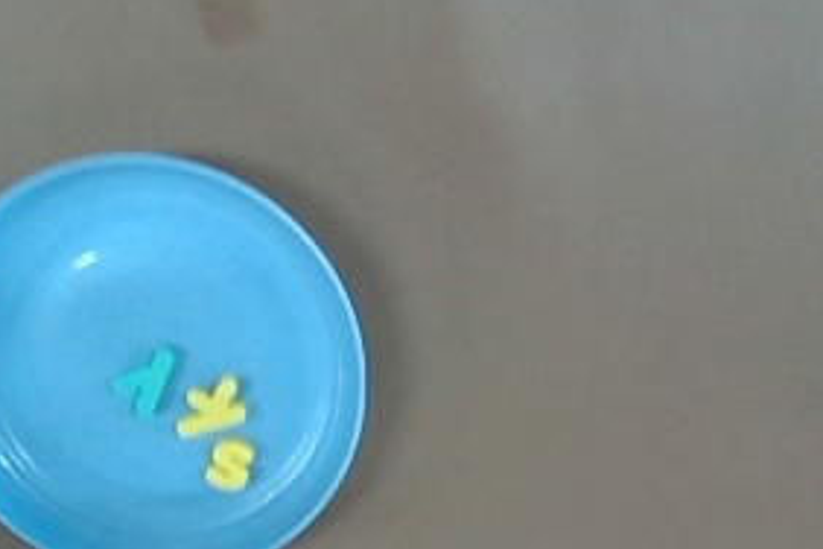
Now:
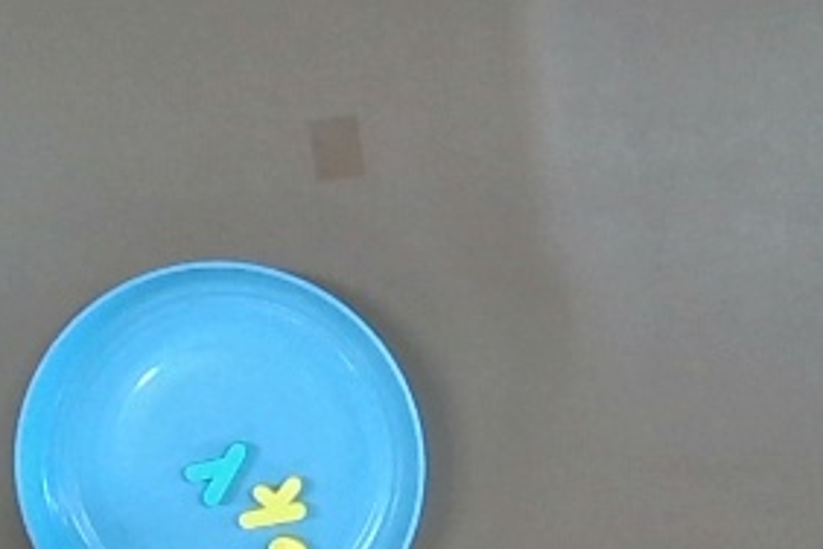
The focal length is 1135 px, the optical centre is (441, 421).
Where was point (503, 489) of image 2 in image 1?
[455, 364]
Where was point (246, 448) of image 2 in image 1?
[174, 352]
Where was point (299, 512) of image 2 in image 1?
[239, 414]
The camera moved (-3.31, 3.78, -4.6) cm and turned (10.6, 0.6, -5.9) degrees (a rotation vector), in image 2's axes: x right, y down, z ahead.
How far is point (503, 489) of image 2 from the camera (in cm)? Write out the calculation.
Same point in image 1: (455, 364)
Lens distortion: small
Corrected for the turn = (455, 364) rotated by (-10.6, -0.6, 5.9) degrees = (438, 576)
Disparity in y = 576 − 489 = 87 px
Pixels from centre = 576 − 421 = 155 px
Depth = (focal length × move down − pixels from centre × move ahead) ÷ disparity = (1135 × 3.78 − 155 × (-4.6)) ÷ 87 = (4290.3 − (-713)) ÷ 87 = 5003.3 ÷ 87 = 57.5 cm
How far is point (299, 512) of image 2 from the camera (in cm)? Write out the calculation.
Same point in image 1: (239, 414)
Lens distortion: small
Corrected for the turn = (239, 414) rotated by (-10.6, -0.6, 5.9) degrees = (215, 604)
Disparity in y = 604 − 512 = 92 px
Pixels from centre = 604 − 421 = 183 px
Depth = (focal length × move down − pixels from centre × move ahead) ÷ disparity = (1135 × 3.78 − 183 × (-4.6)) ÷ 92 = (4290.3 − (-841.8)) ÷ 92 = 5132.1 ÷ 92 = 55.8 cm
